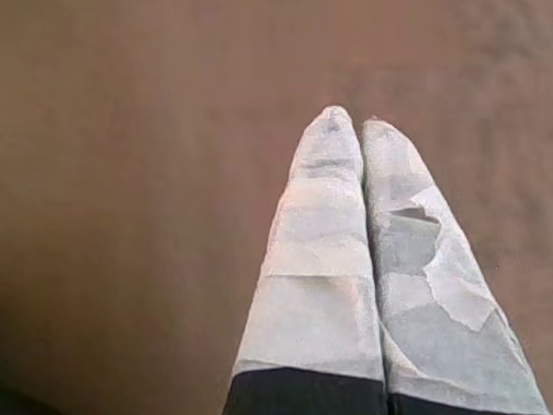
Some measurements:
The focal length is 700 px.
Distance of the point at [225, 249] from the lens? Looks like 24.1 in.
Work out how far the point at [161, 133] is from the camera's viewpoint. Approximately 23.7 in.
From where this photo was taken, how far away is the point at [182, 12]? It's about 23.1 in away.
How far is the point at [526, 52] from me, looking through this camera? Maybe 23.0 in.
